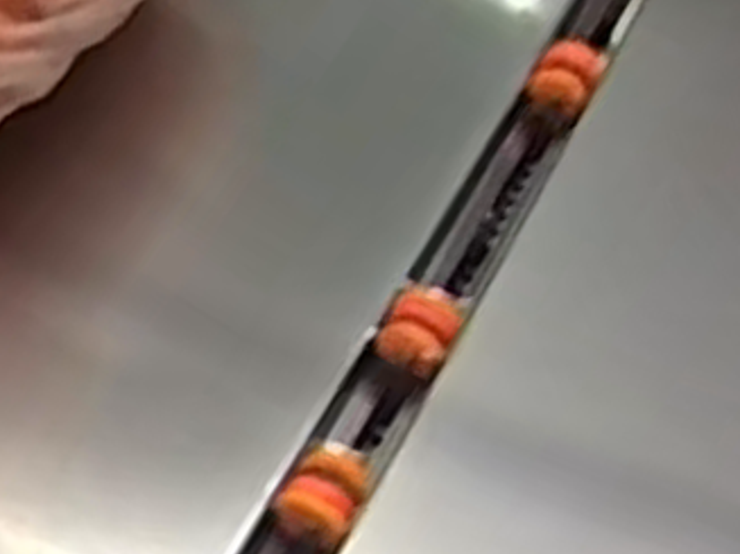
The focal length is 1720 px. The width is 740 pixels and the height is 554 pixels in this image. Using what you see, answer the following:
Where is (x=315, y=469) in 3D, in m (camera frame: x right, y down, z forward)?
(-0.021, 0.075, 0.671)

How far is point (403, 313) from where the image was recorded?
73.6cm

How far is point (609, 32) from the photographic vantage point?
1079 millimetres

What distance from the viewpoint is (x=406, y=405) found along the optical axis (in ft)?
2.464

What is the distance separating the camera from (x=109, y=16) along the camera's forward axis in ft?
2.535

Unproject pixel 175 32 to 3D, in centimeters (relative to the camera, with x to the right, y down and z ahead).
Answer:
(-11.4, -14.3, 100.3)

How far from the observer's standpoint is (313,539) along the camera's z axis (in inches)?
26.48

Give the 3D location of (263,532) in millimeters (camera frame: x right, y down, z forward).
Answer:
(-42, 101, 674)

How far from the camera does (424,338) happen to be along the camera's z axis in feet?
2.408

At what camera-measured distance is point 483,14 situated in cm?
169.1

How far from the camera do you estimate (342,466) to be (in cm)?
66.9

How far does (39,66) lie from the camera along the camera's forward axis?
731mm
